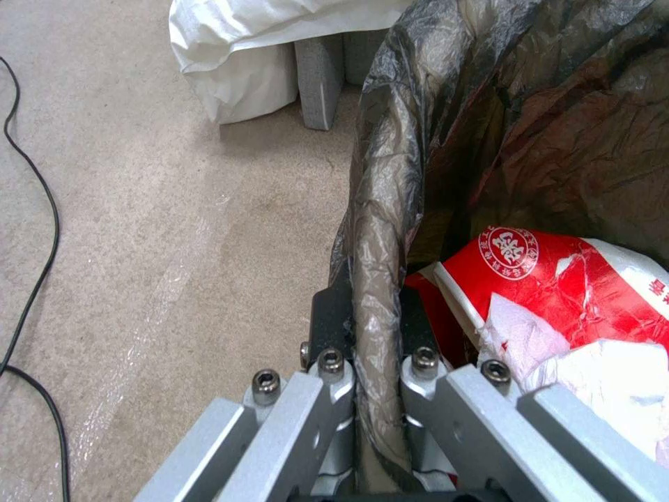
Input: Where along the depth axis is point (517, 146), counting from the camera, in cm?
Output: 19.6 cm
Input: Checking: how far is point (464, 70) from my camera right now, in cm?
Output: 13.8 cm
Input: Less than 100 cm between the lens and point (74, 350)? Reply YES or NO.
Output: YES
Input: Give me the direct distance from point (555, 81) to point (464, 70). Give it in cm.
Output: 5.7 cm
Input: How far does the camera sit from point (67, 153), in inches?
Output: 29.3 in
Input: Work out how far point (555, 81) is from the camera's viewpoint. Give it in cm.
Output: 15.9 cm
